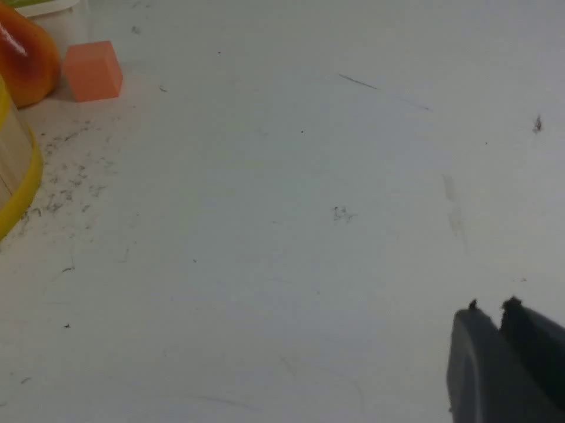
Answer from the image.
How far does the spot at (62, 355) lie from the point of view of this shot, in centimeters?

About 27.4 centimeters from the camera.

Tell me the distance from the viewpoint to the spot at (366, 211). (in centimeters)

The camera is 32.2 centimeters from the spot at (366, 211).

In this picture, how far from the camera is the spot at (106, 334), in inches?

Somewhere near 11.0 inches.

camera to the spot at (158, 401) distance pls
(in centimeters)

Looks like 24.8 centimeters.

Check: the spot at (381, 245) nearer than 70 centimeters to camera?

Yes.

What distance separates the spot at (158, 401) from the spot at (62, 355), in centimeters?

Approximately 6.3 centimeters.

